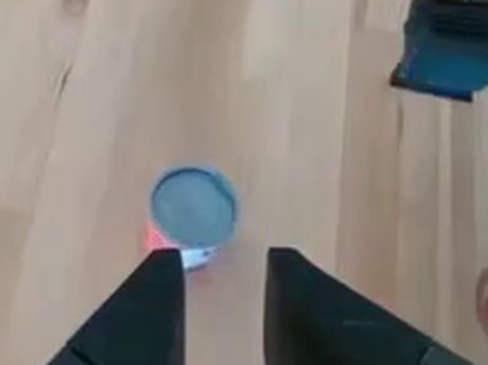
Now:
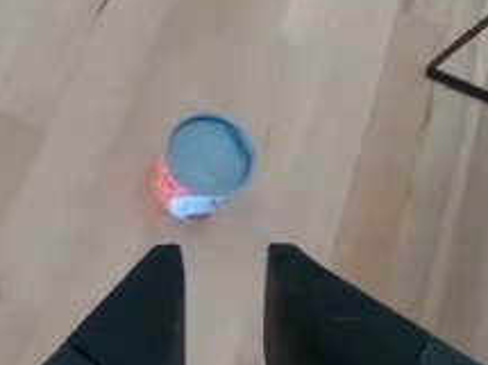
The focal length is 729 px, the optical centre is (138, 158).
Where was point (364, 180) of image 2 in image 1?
[351, 200]
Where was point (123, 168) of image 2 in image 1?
[113, 236]
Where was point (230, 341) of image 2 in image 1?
out of view
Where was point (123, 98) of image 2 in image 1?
[101, 167]
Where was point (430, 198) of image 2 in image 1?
[419, 204]
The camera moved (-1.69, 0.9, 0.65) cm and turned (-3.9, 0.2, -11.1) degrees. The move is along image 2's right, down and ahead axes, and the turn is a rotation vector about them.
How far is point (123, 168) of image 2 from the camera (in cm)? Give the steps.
In image 1: (113, 236)
Lens distortion: small
Without the rotation = (113, 236) rotated by (3.9, -0.2, 11.1) degrees = (101, 180)
Disparity in x = 101 - 123 = -22 px
Pixels from centre = 101 - 138 = -37 px
Depth = (focal length * move right - pixels from centre * move ahead) / disparity = (729 * (-1.69) - (-37) * 0.65) / (-22) = (-1232.01 - (-24.05)) / (-22) = -1207.96 / (-22) = 54.9 cm
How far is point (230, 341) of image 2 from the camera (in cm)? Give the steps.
In image 1: out of view, so can't triangulate
Estimated depth ~ 52.6 cm
